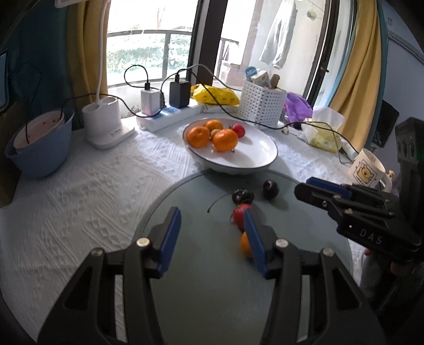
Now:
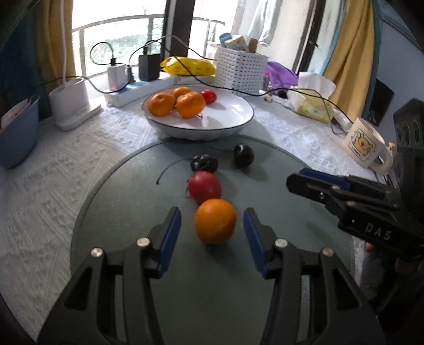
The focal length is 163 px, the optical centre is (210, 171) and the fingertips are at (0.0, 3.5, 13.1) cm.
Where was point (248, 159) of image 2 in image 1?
[274, 192]
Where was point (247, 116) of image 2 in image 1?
[273, 155]
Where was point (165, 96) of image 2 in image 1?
[203, 130]
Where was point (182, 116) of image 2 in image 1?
[217, 149]
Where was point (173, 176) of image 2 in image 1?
[221, 206]
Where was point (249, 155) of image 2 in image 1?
[275, 189]
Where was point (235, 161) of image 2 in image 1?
[264, 194]
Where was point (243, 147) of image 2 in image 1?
[272, 183]
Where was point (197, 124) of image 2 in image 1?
[231, 158]
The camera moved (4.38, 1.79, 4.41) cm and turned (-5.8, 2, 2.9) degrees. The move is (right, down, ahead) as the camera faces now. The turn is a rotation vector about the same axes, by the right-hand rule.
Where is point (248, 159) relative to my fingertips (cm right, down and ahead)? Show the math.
In image 1: (274, 192)
Lens distortion: too large to triangulate
Depth by eye ≈ 18.3 cm
Right of the camera = (x − centre x) × depth / focal length = (248 − 210) × 18.3 / 163 = 4.3 cm
Down from the camera = (y − centre y) × depth / focal length = (159 − 171) × 18.3 / 163 = -1.3 cm
From the fingertips = (right, down, depth) − fingertips = (4.3, -1.3, 18.3) − (0.0, 3.5, 13.1) = (4.3, -4.8, 5.2) cm
Is that point where the fingertips would close? no
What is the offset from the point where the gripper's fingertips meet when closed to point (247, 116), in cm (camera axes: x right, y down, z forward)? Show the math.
In image 1: (273, 155)
Lens distortion: too large to triangulate
Depth by eye ≈ 23.6 cm
Right of the camera ≈ 5.7 cm
Down from the camera ≈ -8.3 cm
From the fingertips = (right, down, depth) − fingertips = (5.7, -8.3, 23.6) − (0.0, 3.5, 13.1) = (5.7, -11.8, 10.5) cm
Is that point where the fingertips would close? no
